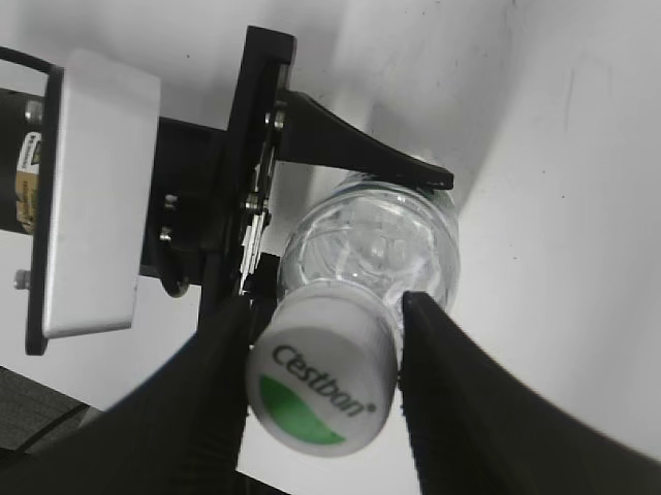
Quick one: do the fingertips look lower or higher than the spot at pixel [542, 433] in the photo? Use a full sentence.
The fingertips are higher in the photo.

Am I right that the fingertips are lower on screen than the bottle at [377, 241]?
Yes.

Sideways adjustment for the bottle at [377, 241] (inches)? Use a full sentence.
The left-right offset of the bottle at [377, 241] with respect to the end effector is 0.6 inches to the right.

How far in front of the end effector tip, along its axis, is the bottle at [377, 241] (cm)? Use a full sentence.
Depth-wise, along the approach, the bottle at [377, 241] lies in front of the fingers by 4.0 centimeters.

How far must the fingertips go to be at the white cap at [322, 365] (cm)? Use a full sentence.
The straight-line distance between the gripper tips and the white cap at [322, 365] is 2.0 centimeters.

